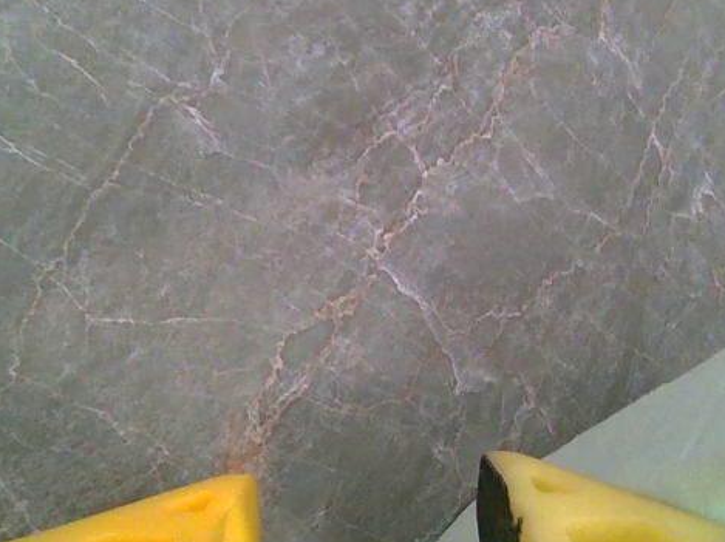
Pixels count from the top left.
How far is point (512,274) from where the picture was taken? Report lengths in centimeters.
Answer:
18.1
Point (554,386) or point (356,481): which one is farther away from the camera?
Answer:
point (554,386)
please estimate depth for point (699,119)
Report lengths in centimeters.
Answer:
25.3
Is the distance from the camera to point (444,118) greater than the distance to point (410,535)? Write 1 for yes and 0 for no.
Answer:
1
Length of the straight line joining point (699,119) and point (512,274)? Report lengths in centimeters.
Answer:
13.7
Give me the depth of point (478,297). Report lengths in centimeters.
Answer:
17.3
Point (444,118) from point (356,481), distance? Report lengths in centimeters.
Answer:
10.7
